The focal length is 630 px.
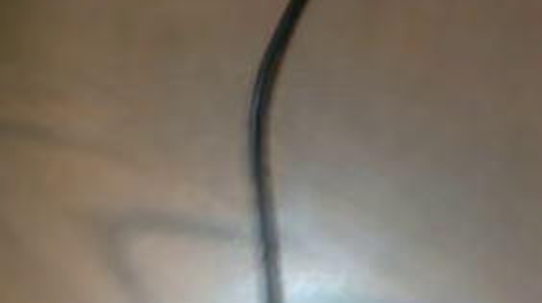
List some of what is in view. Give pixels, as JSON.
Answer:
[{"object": "cable", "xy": [266, 173]}]

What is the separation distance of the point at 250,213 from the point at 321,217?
33 millimetres

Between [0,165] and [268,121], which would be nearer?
[268,121]

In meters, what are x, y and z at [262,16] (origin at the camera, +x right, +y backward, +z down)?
(-0.004, -0.278, -0.060)

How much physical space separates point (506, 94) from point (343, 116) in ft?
0.209

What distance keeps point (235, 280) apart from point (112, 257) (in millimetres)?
67

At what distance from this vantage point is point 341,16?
0.266m

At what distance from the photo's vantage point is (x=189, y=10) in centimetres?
29.0

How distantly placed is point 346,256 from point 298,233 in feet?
0.074

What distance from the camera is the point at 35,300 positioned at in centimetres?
32.2

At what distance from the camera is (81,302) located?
31.2 centimetres

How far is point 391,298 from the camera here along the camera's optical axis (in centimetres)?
25.9

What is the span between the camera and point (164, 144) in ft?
0.968

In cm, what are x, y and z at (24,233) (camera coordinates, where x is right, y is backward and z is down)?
(-13.2, -32.4, 4.4)

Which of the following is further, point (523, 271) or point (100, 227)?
point (100, 227)

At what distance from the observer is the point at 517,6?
0.243 m

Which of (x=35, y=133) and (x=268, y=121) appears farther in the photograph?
(x=35, y=133)

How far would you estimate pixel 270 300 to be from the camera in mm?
277
